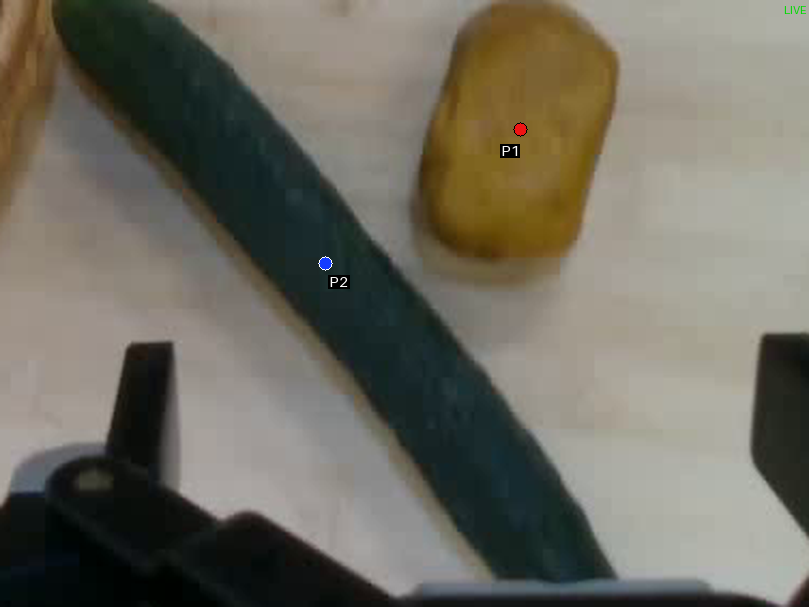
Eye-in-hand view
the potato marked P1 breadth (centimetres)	5.3
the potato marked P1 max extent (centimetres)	9.2
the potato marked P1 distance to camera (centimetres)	41.2
